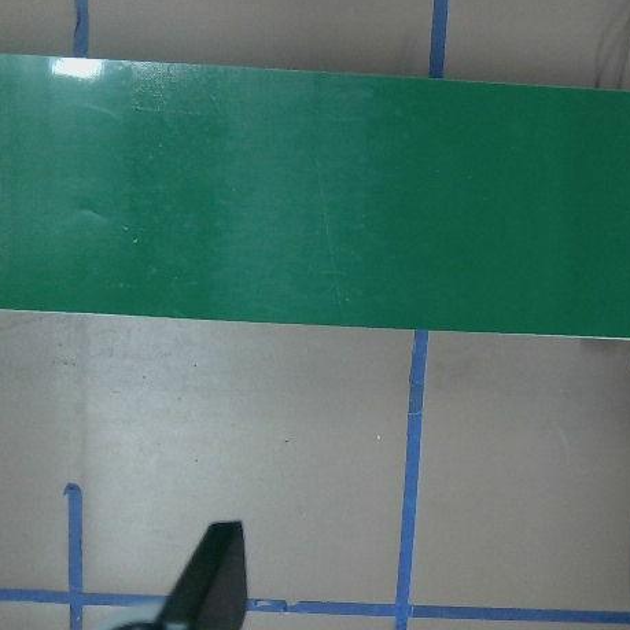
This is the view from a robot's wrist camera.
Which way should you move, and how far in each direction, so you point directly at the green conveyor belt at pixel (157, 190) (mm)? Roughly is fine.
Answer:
Left by 147 mm, up by 98 mm.
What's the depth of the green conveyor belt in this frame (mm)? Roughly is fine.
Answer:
375 mm.
